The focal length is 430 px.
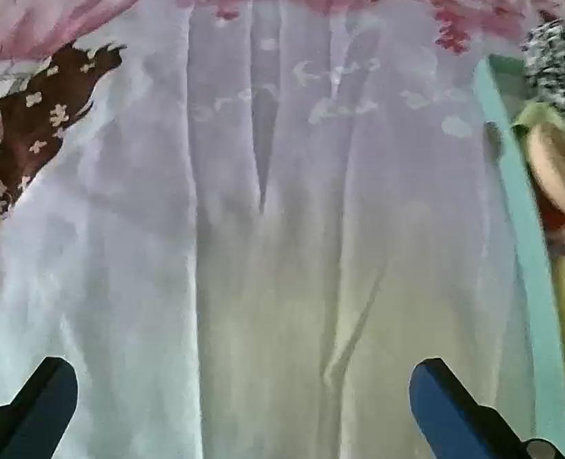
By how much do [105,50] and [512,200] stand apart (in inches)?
10.72

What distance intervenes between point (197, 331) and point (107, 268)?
5.2 cm

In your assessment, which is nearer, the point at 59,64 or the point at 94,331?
the point at 94,331

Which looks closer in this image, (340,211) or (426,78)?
(340,211)

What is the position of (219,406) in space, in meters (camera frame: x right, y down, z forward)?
(-0.023, 0.068, 0.153)

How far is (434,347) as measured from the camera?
0.167 meters

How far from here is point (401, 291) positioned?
0.589 ft

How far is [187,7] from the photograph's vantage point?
0.287 m

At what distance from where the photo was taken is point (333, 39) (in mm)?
269

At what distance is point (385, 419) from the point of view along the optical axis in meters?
0.153

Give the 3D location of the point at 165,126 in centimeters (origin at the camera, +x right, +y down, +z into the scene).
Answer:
(-6.4, -5.7, 22.3)

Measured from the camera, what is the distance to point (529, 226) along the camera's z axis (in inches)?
6.87

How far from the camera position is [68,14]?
0.294m

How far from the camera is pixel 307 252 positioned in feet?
0.615

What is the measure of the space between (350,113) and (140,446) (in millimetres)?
197

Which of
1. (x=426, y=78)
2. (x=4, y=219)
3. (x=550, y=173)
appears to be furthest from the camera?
(x=426, y=78)

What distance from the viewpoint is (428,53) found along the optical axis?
0.265 m

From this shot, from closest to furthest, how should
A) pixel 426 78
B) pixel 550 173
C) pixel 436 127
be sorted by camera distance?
pixel 550 173
pixel 436 127
pixel 426 78

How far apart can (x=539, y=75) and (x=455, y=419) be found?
22.4 centimetres

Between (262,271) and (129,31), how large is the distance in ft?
0.698

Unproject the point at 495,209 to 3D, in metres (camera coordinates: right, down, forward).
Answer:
(0.111, -0.011, 0.202)

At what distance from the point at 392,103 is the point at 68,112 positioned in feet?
0.639

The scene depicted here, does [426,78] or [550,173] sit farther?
[426,78]
